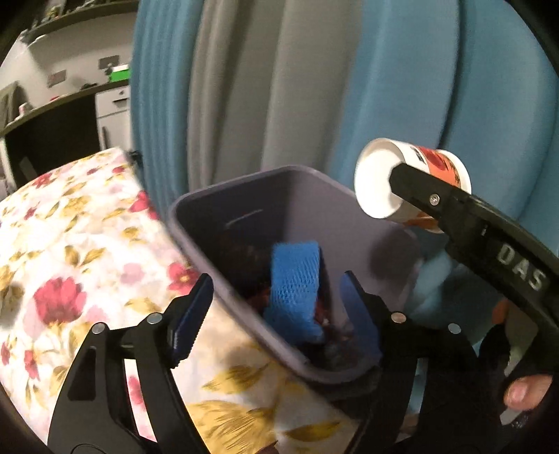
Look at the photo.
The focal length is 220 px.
| depth of pixel (x=310, y=222) (cm) | 35.8 |
| pixel (x=378, y=253) depth from viewpoint (cm) | 28.1 |
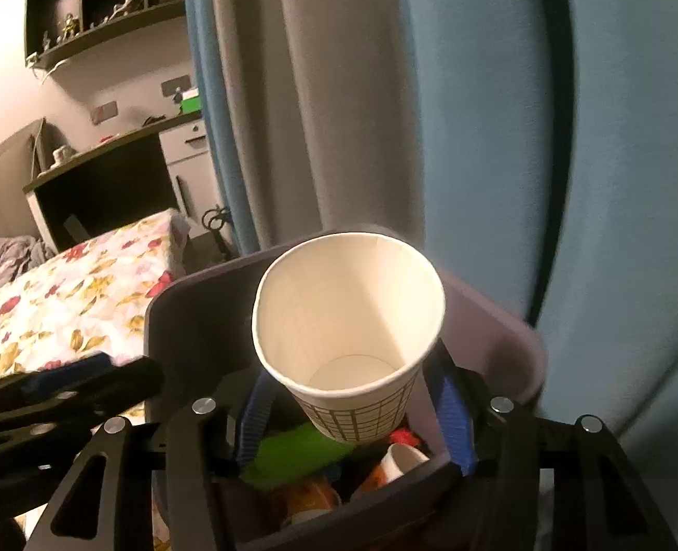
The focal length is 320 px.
| depth of pixel (x=331, y=216) (cm) | 35.4 |
| pixel (x=479, y=388) depth from viewpoint (cm) | 8.8 |
